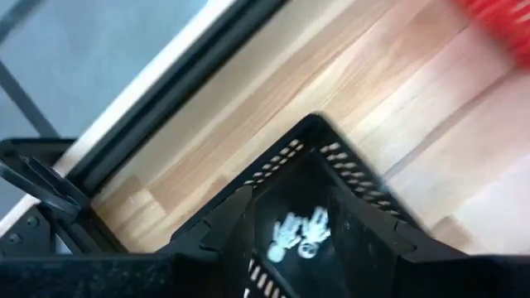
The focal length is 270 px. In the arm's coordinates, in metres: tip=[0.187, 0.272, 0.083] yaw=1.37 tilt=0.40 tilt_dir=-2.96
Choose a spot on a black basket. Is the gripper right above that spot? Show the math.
Black basket: at (310, 164)
Where the gripper would land: (300, 180)
Offset right in the image: about 0.007 m
Offset up in the image: about 0.012 m
Image right, in the arm's axes = (cos(yaw), sin(yaw)) = (cos(1.37), sin(1.37)) = (0.199, 0.980)
Image up, in the arm's axes = (-sin(yaw), cos(yaw)) = (-0.980, 0.199)
Move = offset right * image right + offset up * image up = 0.007 * (0.199, 0.980) + 0.012 * (-0.980, 0.199) = (-0.010, 0.009) m
Target = tip + move = (0.187, 0.272) + (-0.010, 0.009) = (0.177, 0.281) m
Length of the move = sqrt((-0.010)^2 + 0.009^2) = 0.013 m
Lined up (within 0.02 m)? 0.013 < 0.02, so yes
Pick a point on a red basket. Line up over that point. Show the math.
Red basket: at (503, 15)
Where the gripper would land: (300, 180)
Offset right in the image: about 0.121 m
Offset up in the image: about 0.100 m
Image right, in the arm's axes = (cos(yaw), sin(yaw)) = (cos(1.37), sin(1.37)) = (0.199, 0.980)
Image up, in the arm's axes = (-sin(yaw), cos(yaw)) = (-0.980, 0.199)
Move = offset right * image right + offset up * image up = 0.121 * (0.199, 0.980) + 0.100 * (-0.980, 0.199) = (-0.074, 0.138) m
Target = tip + move = (0.187, 0.272) + (-0.074, 0.138) = (0.113, 0.410) m
Length of the move = sqrt((-0.074)^2 + 0.138^2) = 0.157 m
Already lined up (within 0.02 m)? 0.157 >= 0.02, so no
